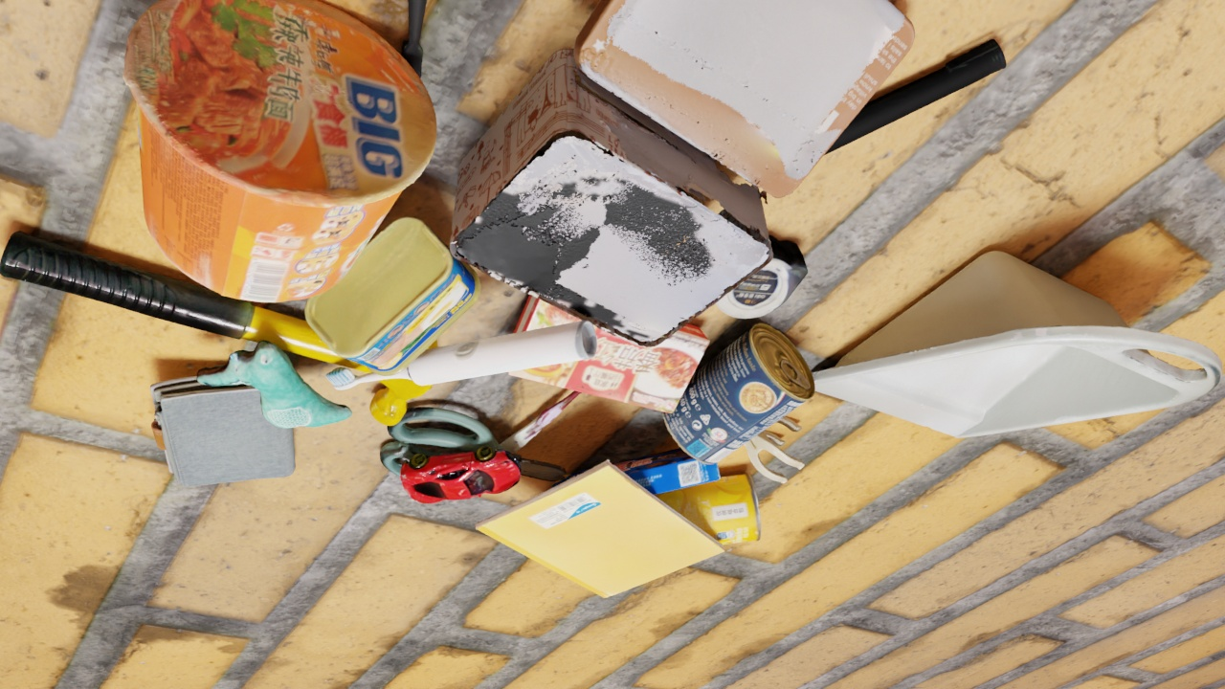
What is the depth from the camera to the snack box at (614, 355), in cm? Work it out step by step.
Opposite edges: (514, 330), (700, 363)
Actual span parallel to the image plane ≈ 15.0 cm
Span in pixels = √((700 - 514)² + (363 - 330)²) = 189 px
Focal length ≈ 880 px
Depth = focal length · actual span / span in pixels = 880 · 15.0 / 189 = 69.8 cm
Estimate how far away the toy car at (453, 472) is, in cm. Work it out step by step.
Opposite edges: (400, 480), (521, 471)
Actual span parallel to the image plane ≈ 10.7 cm
Span in pixels = √((521 - 400)² + (480 - 471)²) = 121 px
Depth = focal length · actual span / span in pixels = 880 · 10.7 / 121 = 77.8 cm
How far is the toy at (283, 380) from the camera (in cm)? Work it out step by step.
Opposite edges: (231, 354), (345, 420)
Actual span parallel to the image plane ≈ 9.8 cm
Span in pixels = √((345 - 231)² + (420 - 354)²) = 132 px
Depth = focal length · actual span / span in pixels = 880 · 9.8 / 132 = 65.3 cm
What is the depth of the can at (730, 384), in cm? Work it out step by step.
Opposite edges: (675, 441), (798, 351)
Actual span parallel to the image plane ≈ 13.0 cm
Span in pixels = √((798 - 675)² + (441 - 351)²) = 152 px
Depth = focal length · actual span / span in pixels = 880 · 13.0 / 152 = 75.3 cm
